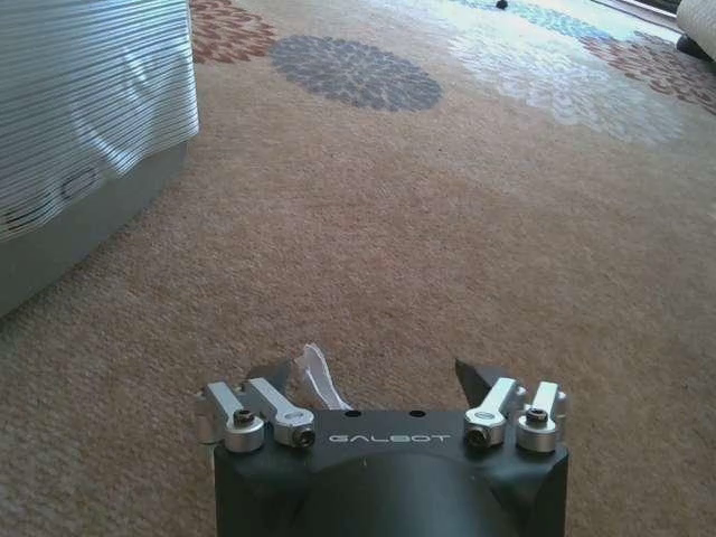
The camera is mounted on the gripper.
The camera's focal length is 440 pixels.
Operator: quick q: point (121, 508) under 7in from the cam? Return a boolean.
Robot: false
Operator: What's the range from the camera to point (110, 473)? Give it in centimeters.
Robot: 24.9cm
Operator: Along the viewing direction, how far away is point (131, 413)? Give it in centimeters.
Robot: 27.5cm
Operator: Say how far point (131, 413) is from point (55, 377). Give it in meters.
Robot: 0.057m
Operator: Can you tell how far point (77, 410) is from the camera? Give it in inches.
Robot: 10.6in
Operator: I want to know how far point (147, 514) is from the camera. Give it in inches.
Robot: 9.4in
